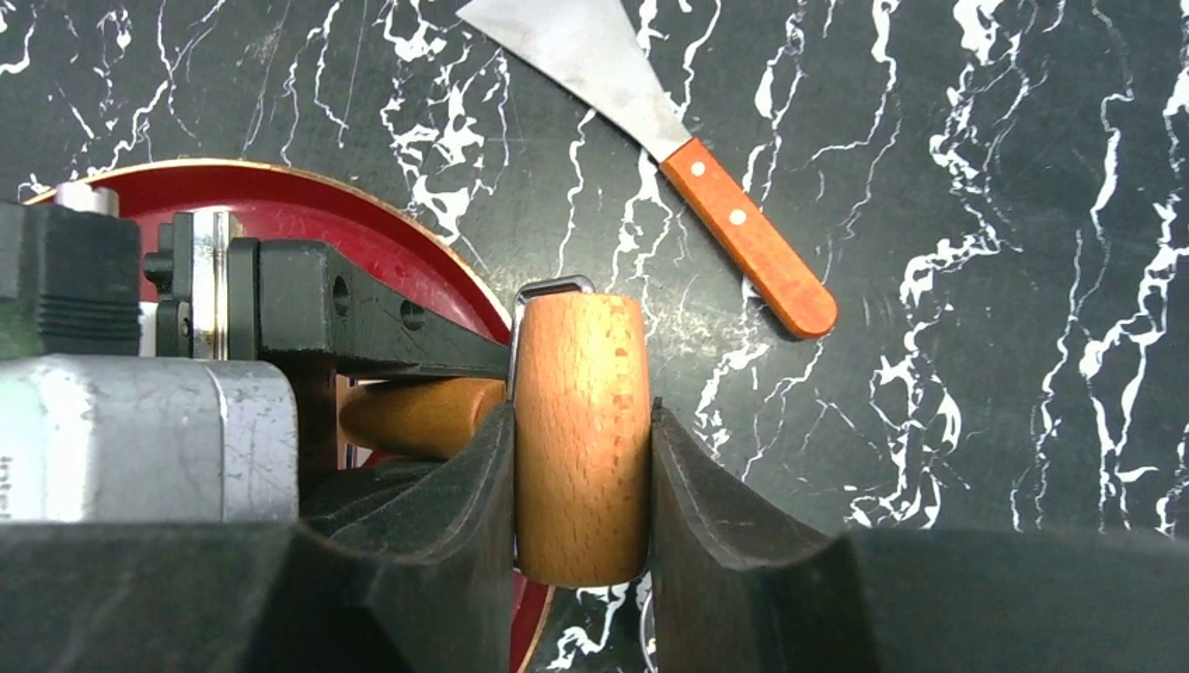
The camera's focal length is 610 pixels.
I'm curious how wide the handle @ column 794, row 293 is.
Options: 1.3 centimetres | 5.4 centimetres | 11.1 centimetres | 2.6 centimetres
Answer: 2.6 centimetres
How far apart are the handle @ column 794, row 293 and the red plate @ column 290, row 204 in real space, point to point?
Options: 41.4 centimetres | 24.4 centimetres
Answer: 24.4 centimetres
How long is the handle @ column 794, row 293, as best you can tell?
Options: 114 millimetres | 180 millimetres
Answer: 114 millimetres
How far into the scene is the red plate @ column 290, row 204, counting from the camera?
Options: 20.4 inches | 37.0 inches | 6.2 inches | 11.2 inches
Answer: 11.2 inches
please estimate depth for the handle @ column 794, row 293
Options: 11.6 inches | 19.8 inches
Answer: 11.6 inches
